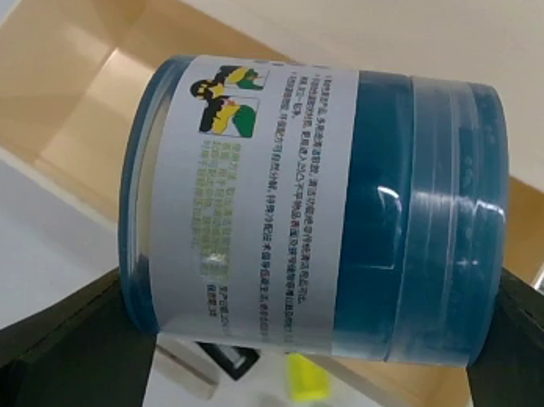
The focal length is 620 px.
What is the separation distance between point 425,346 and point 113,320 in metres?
0.059

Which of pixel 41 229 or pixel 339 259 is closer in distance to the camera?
pixel 339 259

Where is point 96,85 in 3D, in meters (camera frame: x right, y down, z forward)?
(-0.085, -0.058, 0.310)

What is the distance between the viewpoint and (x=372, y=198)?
107 millimetres

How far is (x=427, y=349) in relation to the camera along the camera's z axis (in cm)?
11.7

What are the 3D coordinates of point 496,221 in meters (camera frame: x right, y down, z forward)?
(0.040, 0.003, 0.108)

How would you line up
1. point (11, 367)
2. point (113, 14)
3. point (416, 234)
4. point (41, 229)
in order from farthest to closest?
point (41, 229) → point (113, 14) → point (416, 234) → point (11, 367)

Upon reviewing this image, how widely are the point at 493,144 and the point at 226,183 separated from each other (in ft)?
0.162

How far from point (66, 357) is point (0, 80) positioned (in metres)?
0.190

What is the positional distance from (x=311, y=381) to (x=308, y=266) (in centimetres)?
32.2

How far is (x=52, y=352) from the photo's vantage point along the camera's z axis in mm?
94

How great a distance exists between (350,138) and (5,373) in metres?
0.066

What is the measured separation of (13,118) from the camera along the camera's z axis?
0.274 metres

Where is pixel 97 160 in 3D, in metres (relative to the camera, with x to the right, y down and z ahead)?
(-0.084, -0.021, 0.309)

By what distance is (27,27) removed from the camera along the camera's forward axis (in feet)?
0.836

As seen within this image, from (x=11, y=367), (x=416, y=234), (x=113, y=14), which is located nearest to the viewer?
(x=11, y=367)

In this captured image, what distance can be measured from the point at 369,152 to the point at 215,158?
0.090 ft

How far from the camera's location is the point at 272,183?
0.110m

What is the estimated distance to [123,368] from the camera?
124 mm

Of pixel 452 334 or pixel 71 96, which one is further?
pixel 71 96

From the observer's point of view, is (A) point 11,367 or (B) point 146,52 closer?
(A) point 11,367

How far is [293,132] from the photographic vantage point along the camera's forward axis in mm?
113

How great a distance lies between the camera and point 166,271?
11.5 centimetres
